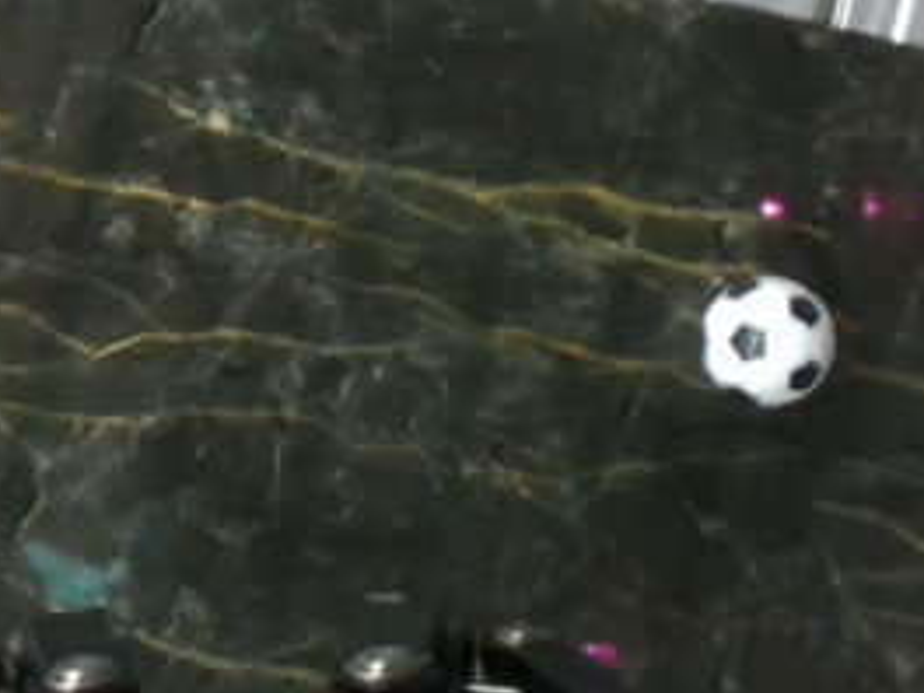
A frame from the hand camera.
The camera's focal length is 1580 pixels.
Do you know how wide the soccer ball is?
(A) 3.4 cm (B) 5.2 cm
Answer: A
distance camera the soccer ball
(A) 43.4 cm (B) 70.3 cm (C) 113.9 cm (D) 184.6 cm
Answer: A
